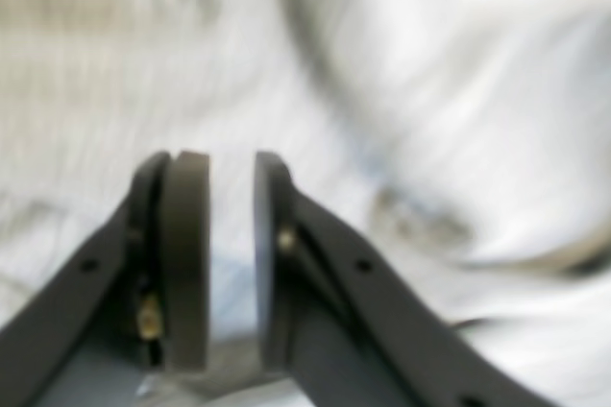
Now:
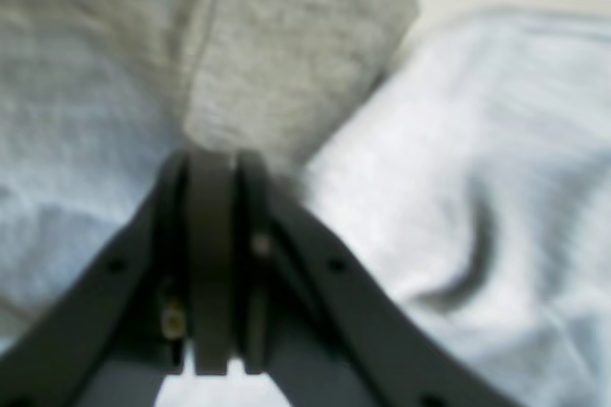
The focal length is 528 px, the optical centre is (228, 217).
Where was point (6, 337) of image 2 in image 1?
hidden
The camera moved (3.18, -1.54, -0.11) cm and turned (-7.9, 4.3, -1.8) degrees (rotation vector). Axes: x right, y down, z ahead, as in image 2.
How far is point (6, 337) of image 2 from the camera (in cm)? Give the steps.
Same point in image 1: hidden, so can't triangulate
Estimated depth ≈ 19.6 cm
